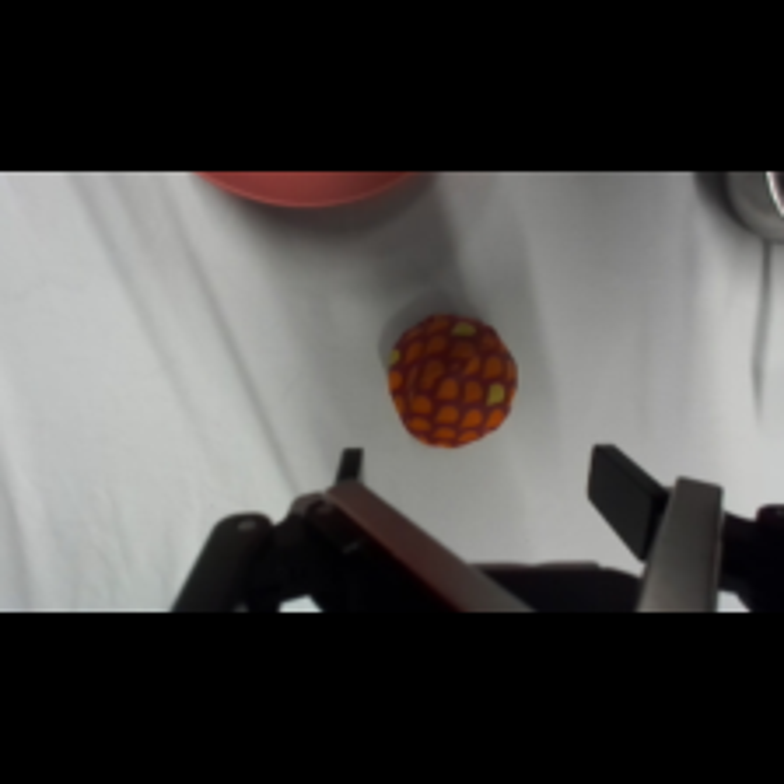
<question>Say the depth of the red ball. Measure in cm.</question>
<answer>22 cm, roughly.</answer>
<question>is the red ball thinner than 5 cm across
Return a boolean.</question>
<answer>False</answer>
